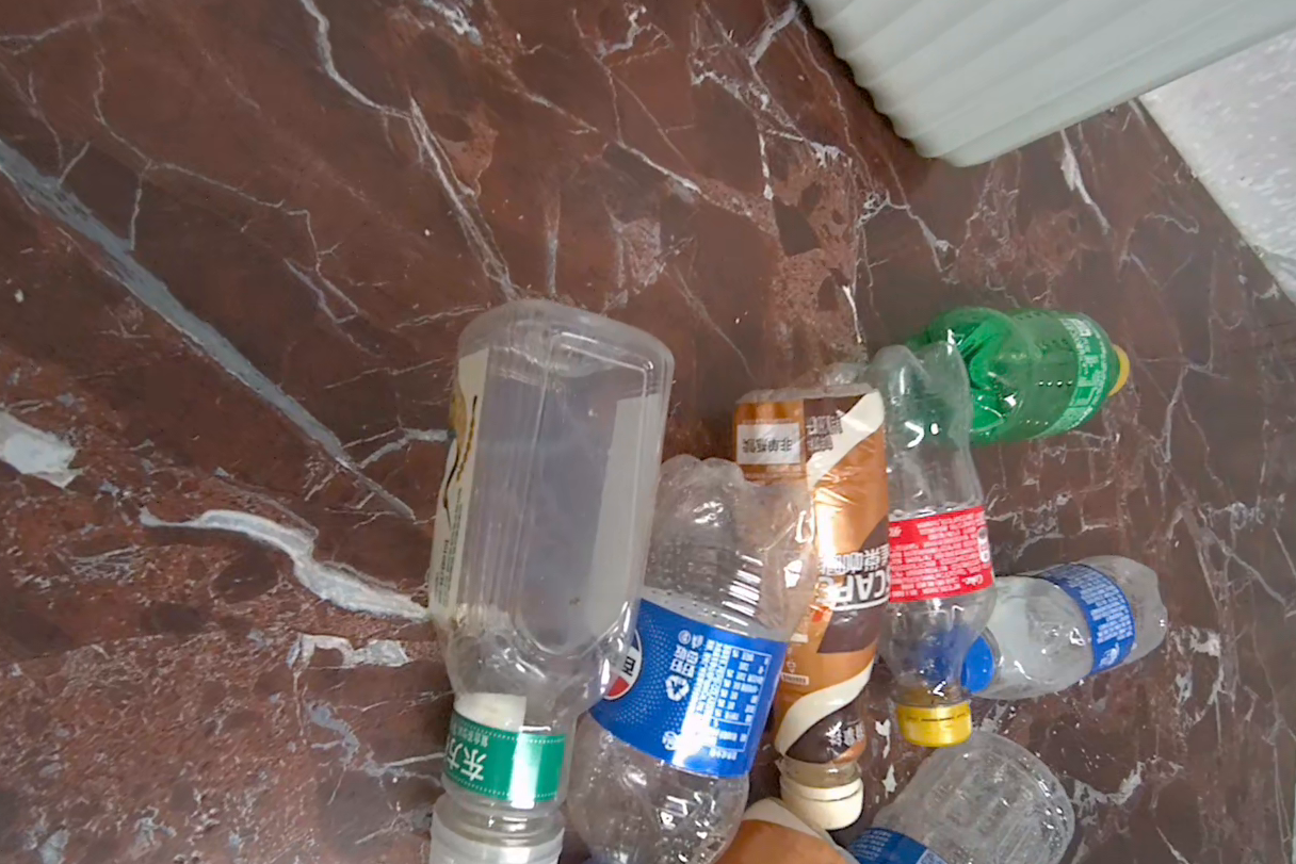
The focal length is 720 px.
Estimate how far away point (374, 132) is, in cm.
24.0
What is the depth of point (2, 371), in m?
0.188
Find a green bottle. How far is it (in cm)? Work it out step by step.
Location: (1048, 367)
Edge pixels: (1016, 312), (1029, 438)
Span in the image = sqrt((1029 - 1016)^2 + (438 - 312)^2) = 127 px
Actual span: about 5.6 cm
Distance = focal length * actual span / span in the image = 720 * 5.6 / 127 = 31.7 cm
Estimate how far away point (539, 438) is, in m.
0.196
